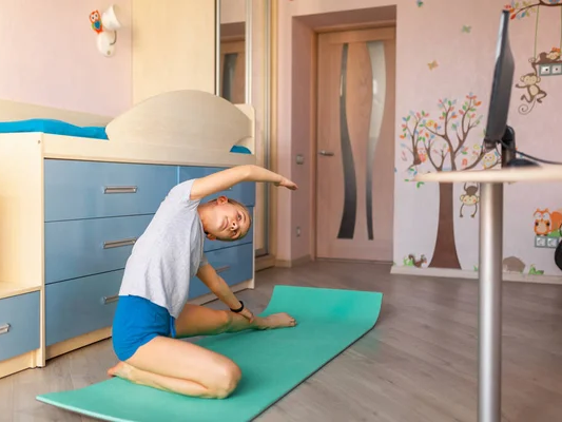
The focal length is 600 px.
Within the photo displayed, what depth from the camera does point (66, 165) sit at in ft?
6.84

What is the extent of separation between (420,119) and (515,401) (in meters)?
2.68

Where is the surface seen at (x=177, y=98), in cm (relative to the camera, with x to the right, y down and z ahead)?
(-47, -51, 274)

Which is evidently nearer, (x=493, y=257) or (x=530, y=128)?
(x=493, y=257)

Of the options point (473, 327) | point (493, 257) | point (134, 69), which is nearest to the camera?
point (493, 257)

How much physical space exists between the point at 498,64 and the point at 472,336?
162 cm

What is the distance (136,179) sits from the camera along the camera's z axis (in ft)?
8.04

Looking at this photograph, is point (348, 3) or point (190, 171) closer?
point (190, 171)

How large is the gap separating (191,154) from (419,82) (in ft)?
6.52

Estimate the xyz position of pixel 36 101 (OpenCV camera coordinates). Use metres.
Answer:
(-1.25, -0.56, 3.05)

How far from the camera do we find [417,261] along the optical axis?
418cm

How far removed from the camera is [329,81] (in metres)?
4.91

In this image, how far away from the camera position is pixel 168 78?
3698 millimetres

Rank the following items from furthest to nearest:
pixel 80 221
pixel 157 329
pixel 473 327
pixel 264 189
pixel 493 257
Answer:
pixel 264 189 > pixel 473 327 > pixel 80 221 > pixel 157 329 > pixel 493 257

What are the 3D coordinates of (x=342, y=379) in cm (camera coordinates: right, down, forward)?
(19, 54, 192)

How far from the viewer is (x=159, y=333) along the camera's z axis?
1.79 meters

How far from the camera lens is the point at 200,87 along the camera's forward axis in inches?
144

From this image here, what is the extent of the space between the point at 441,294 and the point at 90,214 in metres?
2.05

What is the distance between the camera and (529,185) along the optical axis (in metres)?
3.88

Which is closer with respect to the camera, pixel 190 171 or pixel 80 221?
pixel 80 221

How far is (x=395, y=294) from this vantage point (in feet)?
11.2

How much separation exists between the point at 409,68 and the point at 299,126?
0.94 metres

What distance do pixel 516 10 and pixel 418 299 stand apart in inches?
79.4
